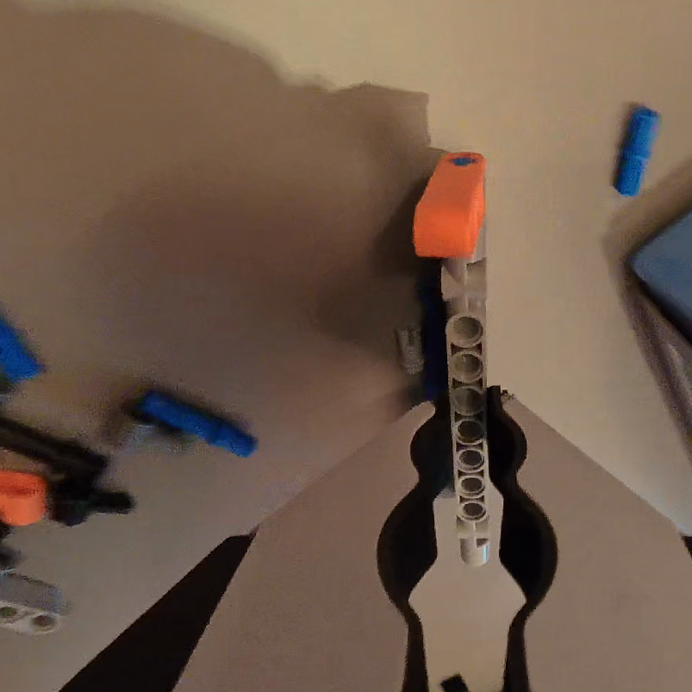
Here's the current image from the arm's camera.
[request] Estimate the real-world distance between the surface at (507, 540) and the surface at (104, 6). Report lengths in centimetres. Reply in plain English.
[reply] My estimate is 9.6 centimeters.
[request] At what distance from the camera does the surface at (198, 242) appear, in centimetres? Reply in plain English.
[reply] It's roughly 13.5 centimeters from the lens.
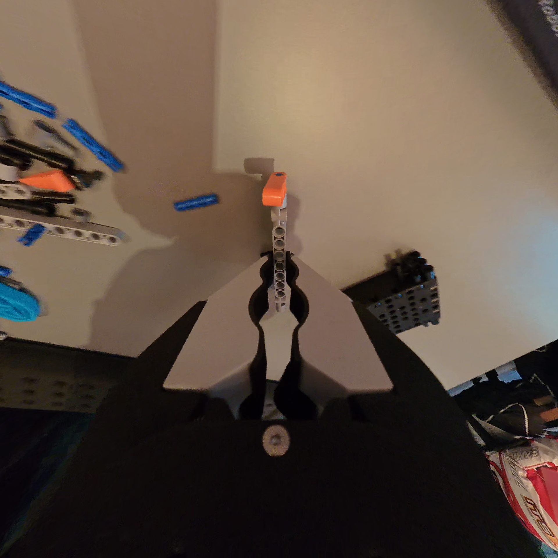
[request] Estimate the real-world distance between the surface at (167, 100) and the surface at (355, 52). Report lengths in centimetres. Reply in plain English.
[reply] My estimate is 8.4 centimeters.
[request] At what distance from the camera does the surface at (320, 50) appear, in centimetres? Reply in plain English.
[reply] It's roughly 9.8 centimeters from the lens.
